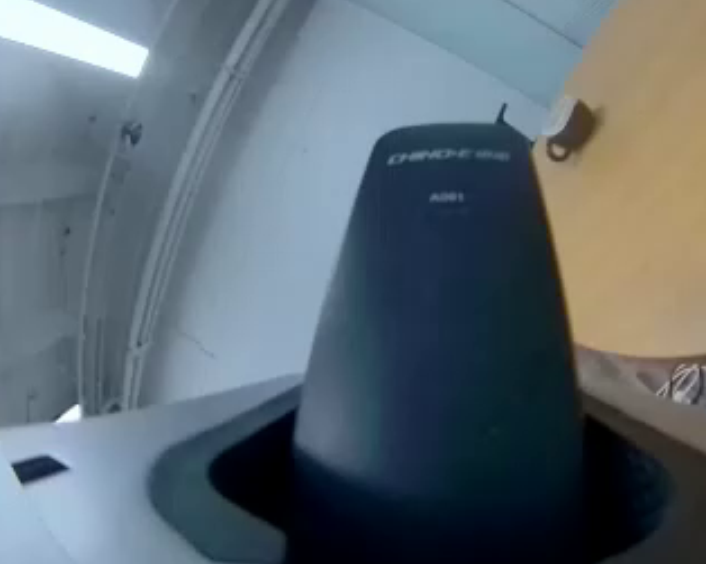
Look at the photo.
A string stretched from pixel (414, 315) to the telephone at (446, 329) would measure 0.008 m.
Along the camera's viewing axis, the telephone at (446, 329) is 0.072 m out.
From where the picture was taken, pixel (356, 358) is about 0.079 m away.
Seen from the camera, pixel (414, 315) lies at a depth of 0.075 m.
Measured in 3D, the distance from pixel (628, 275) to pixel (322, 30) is 3.252 m.
